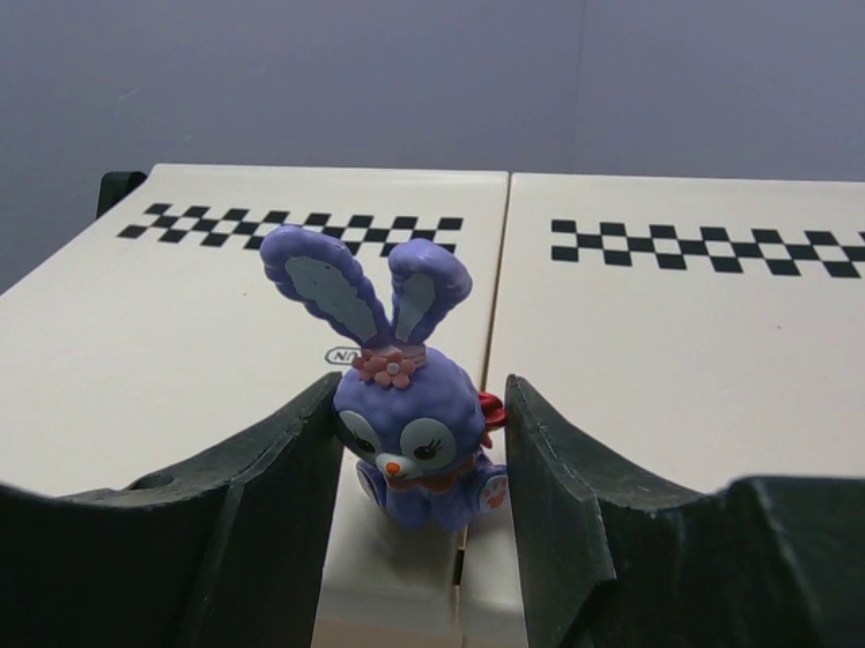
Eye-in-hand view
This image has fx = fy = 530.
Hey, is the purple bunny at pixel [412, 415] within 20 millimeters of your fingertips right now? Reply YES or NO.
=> NO.
